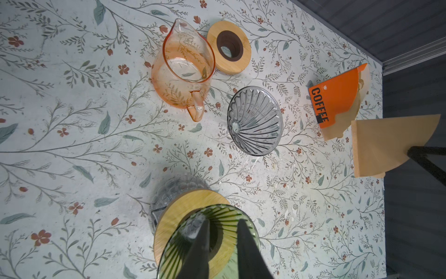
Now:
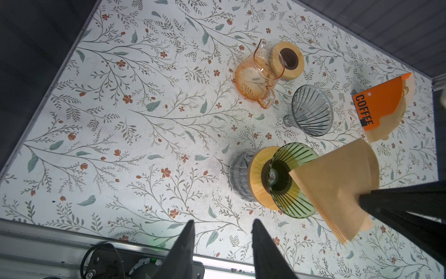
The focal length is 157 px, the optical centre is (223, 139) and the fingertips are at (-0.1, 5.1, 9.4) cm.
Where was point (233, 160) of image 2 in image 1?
[156, 196]
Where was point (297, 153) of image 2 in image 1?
[221, 215]
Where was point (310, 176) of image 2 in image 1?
out of view
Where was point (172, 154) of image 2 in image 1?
[50, 207]
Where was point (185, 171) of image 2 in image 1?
[79, 227]
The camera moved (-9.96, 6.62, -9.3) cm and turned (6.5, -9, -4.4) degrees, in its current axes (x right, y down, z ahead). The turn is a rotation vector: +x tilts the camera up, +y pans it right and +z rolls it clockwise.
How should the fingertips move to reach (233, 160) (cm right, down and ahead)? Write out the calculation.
Same point in image 1: (156, 196)
Lens distortion: small
With the camera's turn undone = (156, 196) rotated by (-6.5, 9, 4.4) degrees = (176, 209)
Disparity in x = 176 - 233 = -57 px
Pixels from centre = 176 - 223 = -47 px
Depth = (focal length * move right - pixels from centre * move ahead) / disparity = (157 * (-9.96) - (-47) * (-9.3)) / (-57) = (-1563.72 - 437.1) / (-57) = -2000.82 / (-57) = 35.1 cm
Right of the camera ~ 2.4 cm
Down from the camera ~ 4.4 cm
From the fingertips = (right, down, depth) - fingertips = (2.4, 4.4, 35.1) - (-0.1, 5.1, 9.4) = (2.5, -0.7, 25.7) cm
Would the fingertips close on that exact spot? no
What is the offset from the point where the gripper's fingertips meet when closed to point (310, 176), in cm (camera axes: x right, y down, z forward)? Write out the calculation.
Same point in image 1: out of view, so can't triangulate
Depth ~ 16.7 cm
Right of the camera ~ 9.3 cm
Down from the camera ~ 3.7 cm
From the fingertips = (right, down, depth) - fingertips = (9.3, 3.7, 16.7) - (-0.1, 5.1, 9.4) = (9.4, -1.4, 7.3) cm
Would the fingertips close on that exact spot? no
